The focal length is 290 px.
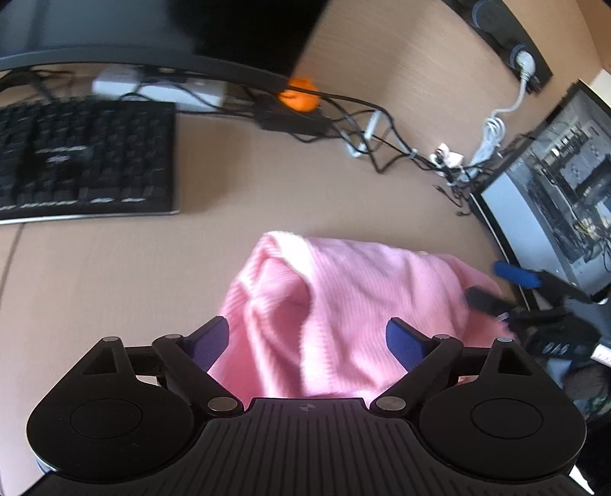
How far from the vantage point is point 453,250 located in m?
0.417

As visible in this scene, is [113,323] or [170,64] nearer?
[113,323]

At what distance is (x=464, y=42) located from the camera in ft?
1.082

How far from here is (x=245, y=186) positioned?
0.288 m

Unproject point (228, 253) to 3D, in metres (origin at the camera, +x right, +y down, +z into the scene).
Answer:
(-0.066, 0.002, 0.235)

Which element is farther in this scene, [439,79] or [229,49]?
[439,79]

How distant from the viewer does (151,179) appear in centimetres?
20.0

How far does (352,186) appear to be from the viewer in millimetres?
378

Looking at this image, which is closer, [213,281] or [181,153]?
[213,281]

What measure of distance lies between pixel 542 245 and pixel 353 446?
22.87 inches

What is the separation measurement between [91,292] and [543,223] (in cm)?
69.8

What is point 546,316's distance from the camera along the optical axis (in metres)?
0.146

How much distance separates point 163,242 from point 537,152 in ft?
2.321

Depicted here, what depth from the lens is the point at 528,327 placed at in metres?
0.152

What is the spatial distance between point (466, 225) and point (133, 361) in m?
0.567

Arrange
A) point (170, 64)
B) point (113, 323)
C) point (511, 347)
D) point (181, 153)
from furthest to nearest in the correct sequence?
point (181, 153) → point (170, 64) → point (113, 323) → point (511, 347)

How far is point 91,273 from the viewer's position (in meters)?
0.168

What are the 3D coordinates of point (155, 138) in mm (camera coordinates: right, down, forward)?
(-134, -100, 214)

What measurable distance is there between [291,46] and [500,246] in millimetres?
530

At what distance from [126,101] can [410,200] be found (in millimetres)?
417

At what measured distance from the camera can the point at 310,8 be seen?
0.194m

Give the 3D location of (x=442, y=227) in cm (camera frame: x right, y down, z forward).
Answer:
(22.8, -4.0, 44.2)

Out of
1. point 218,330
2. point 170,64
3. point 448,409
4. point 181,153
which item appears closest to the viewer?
point 448,409
